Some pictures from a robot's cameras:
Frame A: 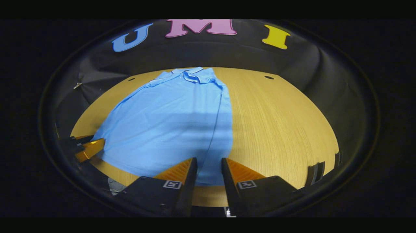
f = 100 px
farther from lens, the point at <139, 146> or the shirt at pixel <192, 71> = shirt at pixel <192, 71>
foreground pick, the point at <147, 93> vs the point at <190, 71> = point at <147, 93>
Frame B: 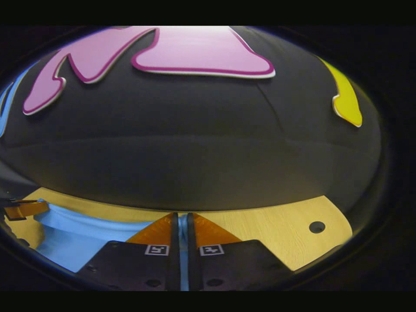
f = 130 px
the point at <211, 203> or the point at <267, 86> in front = point at <267, 86>
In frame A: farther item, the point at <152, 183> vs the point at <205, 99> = point at <205, 99>
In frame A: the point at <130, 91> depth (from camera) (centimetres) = 35
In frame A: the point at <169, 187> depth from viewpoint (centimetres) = 6
